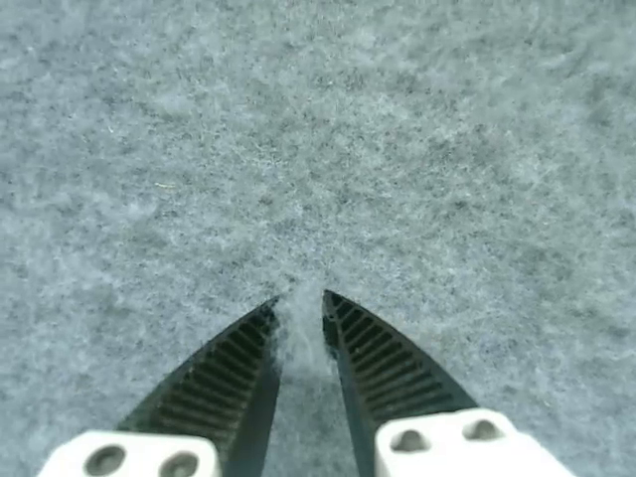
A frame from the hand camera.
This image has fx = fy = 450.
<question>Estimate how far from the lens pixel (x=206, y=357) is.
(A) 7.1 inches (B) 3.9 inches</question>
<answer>(B)</answer>
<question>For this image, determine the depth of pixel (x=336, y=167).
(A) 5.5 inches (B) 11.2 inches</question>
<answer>(A)</answer>
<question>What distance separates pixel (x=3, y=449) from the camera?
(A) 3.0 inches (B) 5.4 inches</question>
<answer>(B)</answer>
